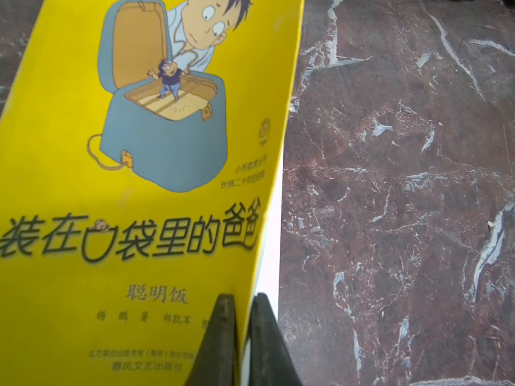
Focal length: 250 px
Q1. From where the fingers are now, what move reaches the yellow cover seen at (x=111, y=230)? Give all three directions. [inches]
A1. left by 2.3 in, then up by 0.5 in, then forward by 0.9 in

